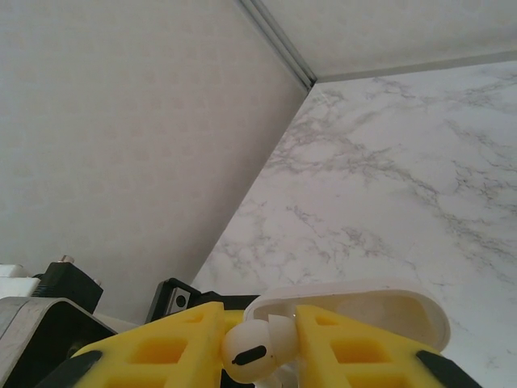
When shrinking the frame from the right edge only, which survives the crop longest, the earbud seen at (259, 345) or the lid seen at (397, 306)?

The earbud

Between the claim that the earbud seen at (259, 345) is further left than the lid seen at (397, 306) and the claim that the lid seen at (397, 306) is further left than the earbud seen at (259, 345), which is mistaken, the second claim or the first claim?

The second claim

